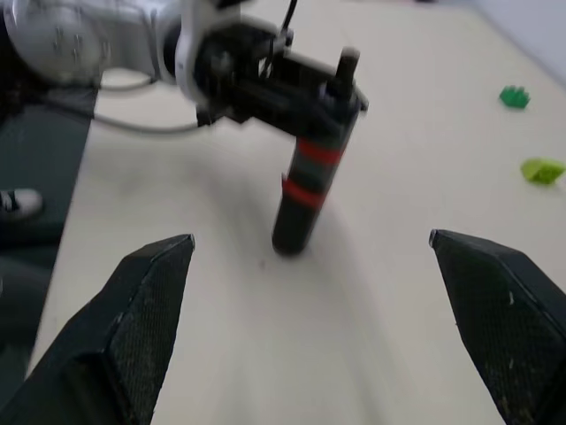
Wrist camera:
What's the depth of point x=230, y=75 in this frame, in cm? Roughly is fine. About 22 cm
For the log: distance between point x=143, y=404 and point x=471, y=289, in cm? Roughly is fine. About 8 cm
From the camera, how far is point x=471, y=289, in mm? About 82 mm
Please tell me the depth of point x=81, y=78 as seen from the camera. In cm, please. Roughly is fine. About 26 cm
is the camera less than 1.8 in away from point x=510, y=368 Nope
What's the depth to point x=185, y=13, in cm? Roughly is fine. About 21 cm
